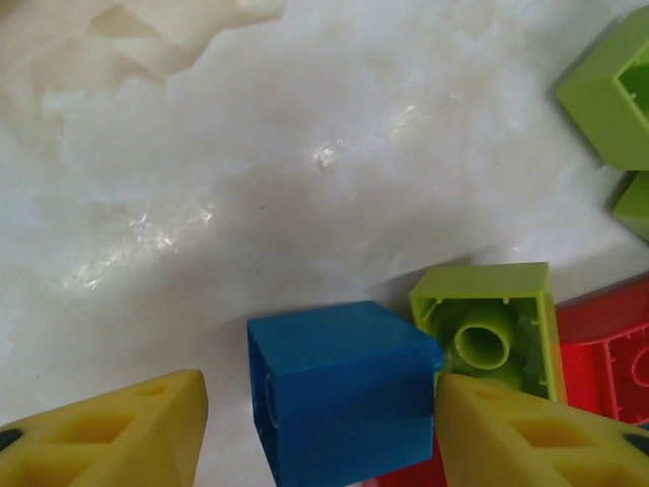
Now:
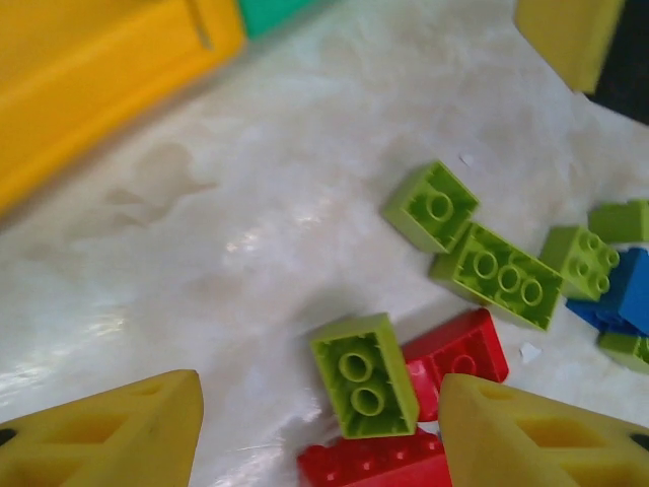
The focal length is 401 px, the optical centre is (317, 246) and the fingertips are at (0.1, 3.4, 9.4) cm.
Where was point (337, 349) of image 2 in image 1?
[449, 311]
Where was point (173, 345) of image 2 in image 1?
[200, 272]
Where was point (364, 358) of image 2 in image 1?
[500, 335]
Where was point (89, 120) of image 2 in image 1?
out of view
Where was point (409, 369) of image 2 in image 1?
[563, 358]
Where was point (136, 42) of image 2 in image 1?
out of view
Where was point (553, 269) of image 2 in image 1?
out of view
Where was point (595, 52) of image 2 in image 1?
out of view
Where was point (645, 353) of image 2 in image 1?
out of view
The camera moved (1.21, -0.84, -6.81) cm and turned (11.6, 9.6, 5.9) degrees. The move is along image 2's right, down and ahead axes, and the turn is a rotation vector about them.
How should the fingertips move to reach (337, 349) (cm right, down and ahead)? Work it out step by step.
In image 1: (449, 311)
Lens distortion: small
Without the rotation = (449, 311) rotated by (-11.6, -9.6, -5.9) degrees = (393, 383)
Disparity in x = 393 - 337 = 56 px
Pixels from centre = 393 - 317 = 76 px
Depth = (focal length * move right - pixels from centre * move ahead) / disparity = (401 * 1.21 - 76 * (-6.81)) / 56 = (485.21 - (-517.56)) / 56 = 1002.77 / 56 = 17.9 cm
Right of the camera = (x - centre x) * depth / focal length = (337 - 317) * 17.9 / 401 = 0.9 cm
Down from the camera = (y - centre y) * depth / focal length = (349 - 246) * 17.9 / 401 = 4.6 cm
From the fingertips = (right, down, depth) - fingertips = (0.9, 4.6, 17.9) - (0.1, 3.4, 9.4) = (0.8, 1.2, 8.5) cm
Would the fingertips close on that exact spot? no
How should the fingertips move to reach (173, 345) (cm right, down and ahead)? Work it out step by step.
In image 1: (200, 272)
Lens distortion: small
Without the rotation = (200, 272) rotated by (-11.6, -9.6, -5.9) degrees = (124, 378)
Disparity in x = 124 - 173 = -49 px
Pixels from centre = 124 - 317 = -193 px
Depth = (focal length * move right - pixels from centre * move ahead) / disparity = (401 * 1.21 - (-193) * (-6.81)) / (-49) = (485.21 - 1314.33) / (-49) = -829.12 / (-49) = 16.9 cm
Right of the camera = (x - centre x) * depth / focal length = (173 - 317) * 16.9 / 401 = -6.1 cm
Down from the camera = (y - centre y) * depth / focal length = (345 - 246) * 16.9 / 401 = 4.2 cm
From the fingertips = (right, down, depth) - fingertips = (-6.1, 4.2, 16.9) - (0.1, 3.4, 9.4) = (-6.2, 0.8, 7.5) cm
Would the fingertips close on that exact spot? no
